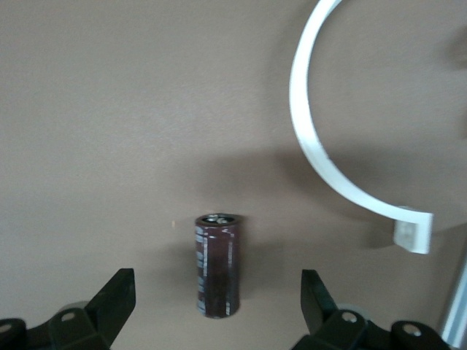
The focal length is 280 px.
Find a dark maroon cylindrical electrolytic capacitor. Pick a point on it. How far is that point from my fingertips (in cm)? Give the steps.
Where the fingertips would meet: pixel (218, 284), depth ~ 16.4 cm
Dark maroon cylindrical electrolytic capacitor: pixel (217, 266), depth ~ 17.9 cm
Ahead = object depth - fingertip depth = 17.9 - 16.4 = 1.5 cm
Right of the fingertips ~ -0.1 cm
Down from the fingertips ~ -0.6 cm
Total distance = sqrt(ahead**2 + right**2 + down**2) = sqrt(1.5**2 + (-0.1)**2 + (-0.6)**2) = 1.6 cm
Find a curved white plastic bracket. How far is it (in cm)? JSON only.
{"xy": [312, 149], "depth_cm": 16.5}
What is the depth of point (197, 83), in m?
0.190
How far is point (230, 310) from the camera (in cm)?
18.5
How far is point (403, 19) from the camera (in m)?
0.176
